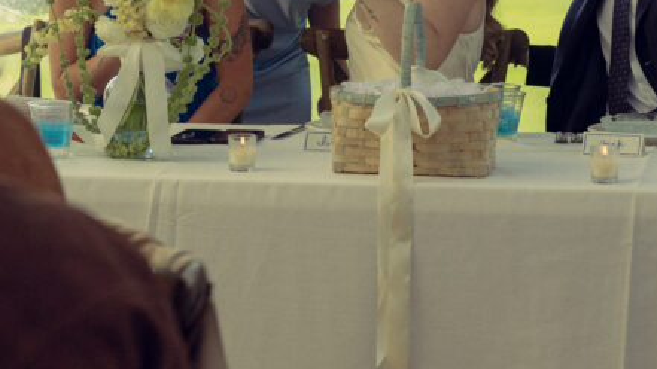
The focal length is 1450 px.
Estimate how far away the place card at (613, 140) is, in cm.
263.3
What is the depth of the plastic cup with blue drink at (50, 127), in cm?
266.4
